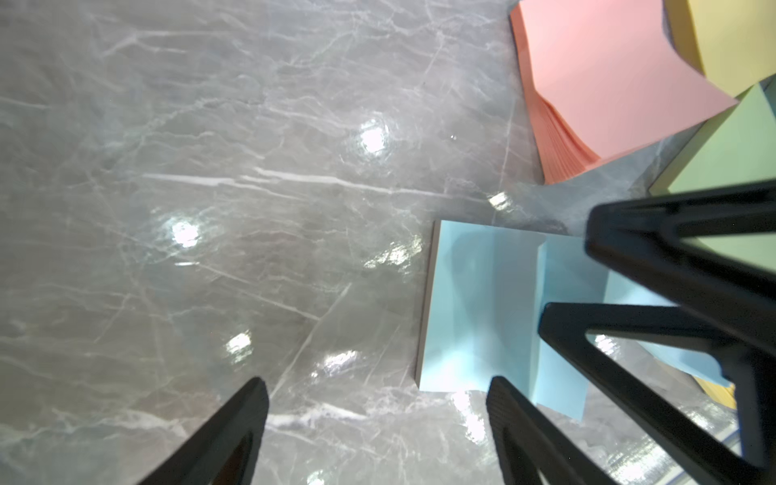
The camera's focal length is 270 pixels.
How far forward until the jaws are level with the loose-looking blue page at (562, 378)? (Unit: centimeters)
Around 2.1 centimeters forward.
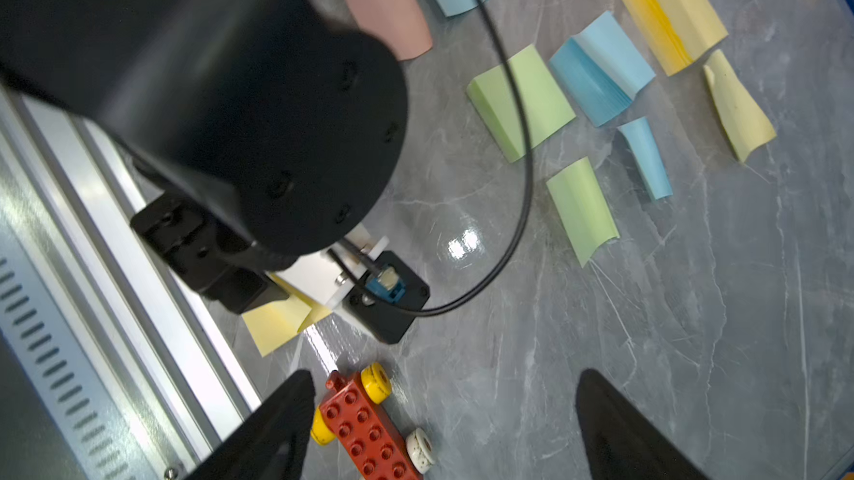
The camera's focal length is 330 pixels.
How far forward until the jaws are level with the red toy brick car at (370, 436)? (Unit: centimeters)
Around 8.4 centimeters forward.
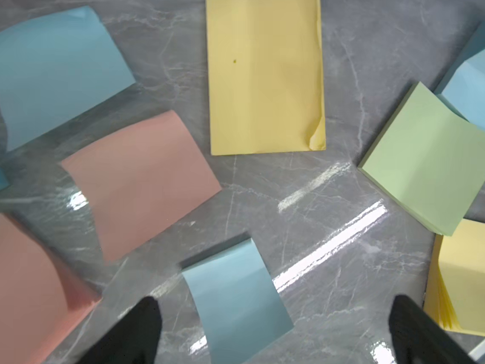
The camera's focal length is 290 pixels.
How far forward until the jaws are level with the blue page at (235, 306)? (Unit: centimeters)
Around 6.1 centimeters forward.
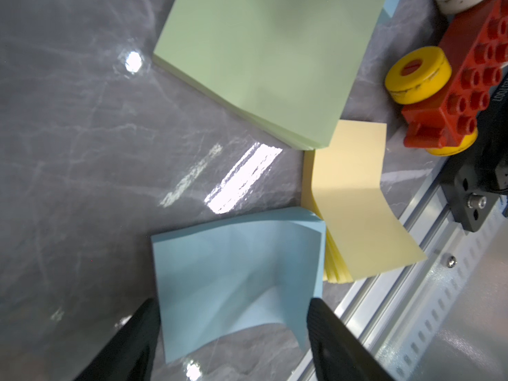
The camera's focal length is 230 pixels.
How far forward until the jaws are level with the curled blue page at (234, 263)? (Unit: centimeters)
Around 1.6 centimeters forward.
